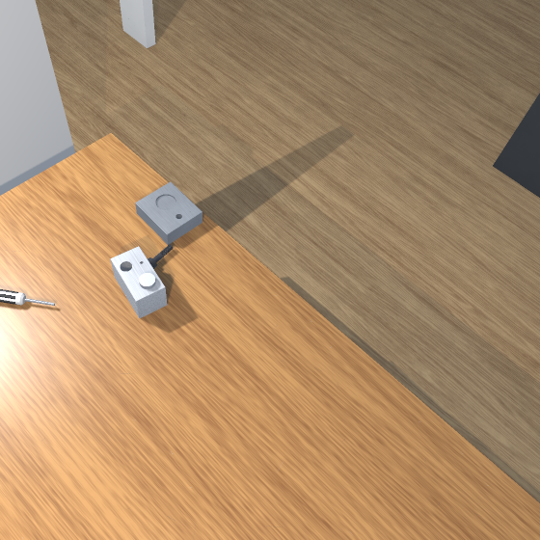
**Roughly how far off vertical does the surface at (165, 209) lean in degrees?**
80

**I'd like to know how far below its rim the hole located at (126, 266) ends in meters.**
0.025

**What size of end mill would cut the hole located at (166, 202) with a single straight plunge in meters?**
0.036

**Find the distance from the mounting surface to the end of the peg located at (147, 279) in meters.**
0.009

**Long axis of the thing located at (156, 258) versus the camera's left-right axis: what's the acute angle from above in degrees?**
51

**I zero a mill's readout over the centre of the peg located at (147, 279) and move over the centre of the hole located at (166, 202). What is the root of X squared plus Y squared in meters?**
0.180

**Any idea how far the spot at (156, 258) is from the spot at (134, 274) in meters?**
0.077

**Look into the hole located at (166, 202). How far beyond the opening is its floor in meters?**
0.003

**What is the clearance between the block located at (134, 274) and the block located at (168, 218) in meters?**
0.058

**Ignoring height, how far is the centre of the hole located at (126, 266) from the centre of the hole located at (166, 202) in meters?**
0.160

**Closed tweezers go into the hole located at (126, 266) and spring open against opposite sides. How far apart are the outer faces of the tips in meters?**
0.019

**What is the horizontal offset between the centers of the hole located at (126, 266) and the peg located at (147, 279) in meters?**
0.045

